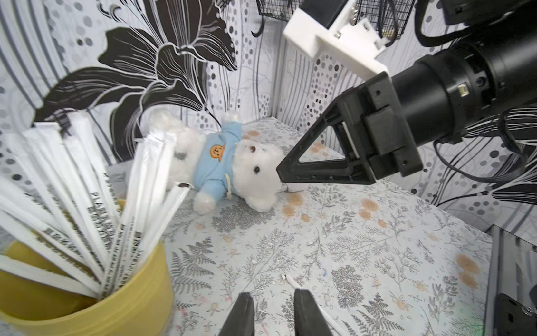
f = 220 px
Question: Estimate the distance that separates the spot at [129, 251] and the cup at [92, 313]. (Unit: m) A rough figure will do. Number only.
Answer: 0.06

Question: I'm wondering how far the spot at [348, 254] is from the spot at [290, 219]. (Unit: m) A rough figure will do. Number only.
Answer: 0.12

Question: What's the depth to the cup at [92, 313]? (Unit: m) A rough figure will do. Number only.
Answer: 0.16

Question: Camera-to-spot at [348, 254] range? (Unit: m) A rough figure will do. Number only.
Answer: 0.40

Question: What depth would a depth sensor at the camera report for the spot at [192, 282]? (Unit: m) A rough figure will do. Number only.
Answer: 0.33

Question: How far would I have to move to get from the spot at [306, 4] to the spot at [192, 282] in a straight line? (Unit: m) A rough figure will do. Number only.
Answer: 0.35

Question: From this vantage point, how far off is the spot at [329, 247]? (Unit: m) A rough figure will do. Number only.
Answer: 0.41

